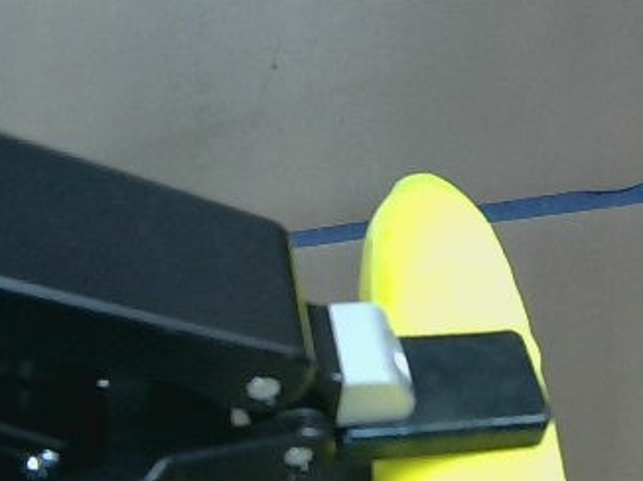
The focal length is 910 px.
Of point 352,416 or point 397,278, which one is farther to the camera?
point 397,278

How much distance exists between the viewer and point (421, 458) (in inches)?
6.27

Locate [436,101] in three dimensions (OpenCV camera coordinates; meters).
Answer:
(0.061, -0.073, 0.483)

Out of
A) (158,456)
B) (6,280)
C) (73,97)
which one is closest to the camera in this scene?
(6,280)

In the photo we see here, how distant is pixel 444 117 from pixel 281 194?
0.120 metres

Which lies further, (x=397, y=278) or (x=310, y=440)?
(x=397, y=278)

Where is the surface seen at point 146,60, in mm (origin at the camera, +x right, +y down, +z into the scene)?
(-119, -124, 664)

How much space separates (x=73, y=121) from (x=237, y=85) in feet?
0.580

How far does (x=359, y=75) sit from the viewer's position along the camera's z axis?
0.524 m

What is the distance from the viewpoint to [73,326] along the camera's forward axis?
0.130 meters

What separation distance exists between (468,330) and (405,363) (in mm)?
23

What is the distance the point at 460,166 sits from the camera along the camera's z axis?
464 mm

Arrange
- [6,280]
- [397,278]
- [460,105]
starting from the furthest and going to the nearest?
[460,105], [397,278], [6,280]

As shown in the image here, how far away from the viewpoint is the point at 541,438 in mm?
157

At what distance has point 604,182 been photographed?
408mm

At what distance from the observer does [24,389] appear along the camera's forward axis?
14.6 centimetres

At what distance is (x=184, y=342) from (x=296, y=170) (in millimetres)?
413

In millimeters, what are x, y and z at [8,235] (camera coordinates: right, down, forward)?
(-42, 0, 131)

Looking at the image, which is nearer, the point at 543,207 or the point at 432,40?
the point at 543,207

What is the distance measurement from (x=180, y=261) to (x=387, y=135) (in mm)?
368

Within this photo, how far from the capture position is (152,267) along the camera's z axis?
139mm

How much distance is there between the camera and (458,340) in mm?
168

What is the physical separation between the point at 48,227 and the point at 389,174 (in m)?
0.370
